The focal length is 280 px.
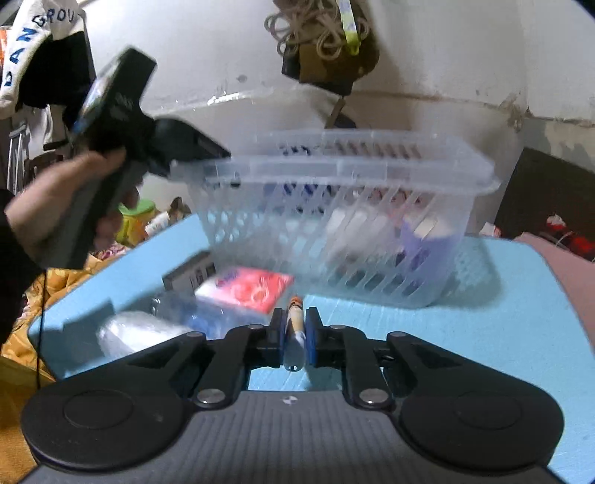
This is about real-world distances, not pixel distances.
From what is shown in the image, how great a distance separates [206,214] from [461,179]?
21.8cm

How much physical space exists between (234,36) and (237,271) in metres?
0.957

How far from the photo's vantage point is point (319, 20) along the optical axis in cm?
56.4

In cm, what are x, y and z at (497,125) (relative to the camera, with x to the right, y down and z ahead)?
(84.2, -51.2, 83.7)

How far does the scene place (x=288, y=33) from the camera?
0.615m

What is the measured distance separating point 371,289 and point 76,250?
0.244m

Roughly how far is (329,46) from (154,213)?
0.886 meters

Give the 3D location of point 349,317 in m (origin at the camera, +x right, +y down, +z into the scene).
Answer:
(0.046, 0.057, 0.225)

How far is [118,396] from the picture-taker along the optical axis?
47 mm

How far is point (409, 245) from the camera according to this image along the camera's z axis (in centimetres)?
19.8

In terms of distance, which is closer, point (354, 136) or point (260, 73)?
point (354, 136)

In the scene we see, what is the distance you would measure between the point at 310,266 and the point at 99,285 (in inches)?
10.69

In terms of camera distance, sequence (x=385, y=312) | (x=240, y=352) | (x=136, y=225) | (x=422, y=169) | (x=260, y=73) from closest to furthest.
(x=240, y=352), (x=422, y=169), (x=385, y=312), (x=260, y=73), (x=136, y=225)

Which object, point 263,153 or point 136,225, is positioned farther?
point 136,225

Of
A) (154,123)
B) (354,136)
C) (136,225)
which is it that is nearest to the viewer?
(154,123)

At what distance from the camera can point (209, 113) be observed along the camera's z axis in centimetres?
90.8

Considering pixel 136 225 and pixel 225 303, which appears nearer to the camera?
pixel 225 303

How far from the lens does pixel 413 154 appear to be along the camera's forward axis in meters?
0.310

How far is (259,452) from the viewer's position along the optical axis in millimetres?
40

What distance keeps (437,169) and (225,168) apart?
155mm

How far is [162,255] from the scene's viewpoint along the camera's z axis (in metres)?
0.354

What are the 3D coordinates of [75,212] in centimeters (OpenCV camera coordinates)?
(-16.4, -2.7, 15.9)

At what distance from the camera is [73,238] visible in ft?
0.528
